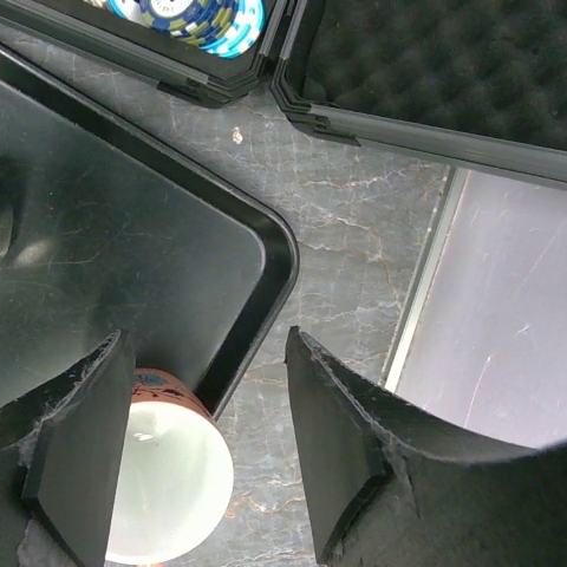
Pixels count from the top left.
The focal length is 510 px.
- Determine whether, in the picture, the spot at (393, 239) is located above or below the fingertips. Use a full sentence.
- The spot at (393, 239) appears above the fingertips in the picture.
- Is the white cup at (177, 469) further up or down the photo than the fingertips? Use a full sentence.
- The white cup at (177, 469) is further down in the photo.
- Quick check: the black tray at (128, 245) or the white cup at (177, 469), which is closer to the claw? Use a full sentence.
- Checking the black tray at (128, 245) against the white cup at (177, 469), the one nearer my gripper is the white cup.
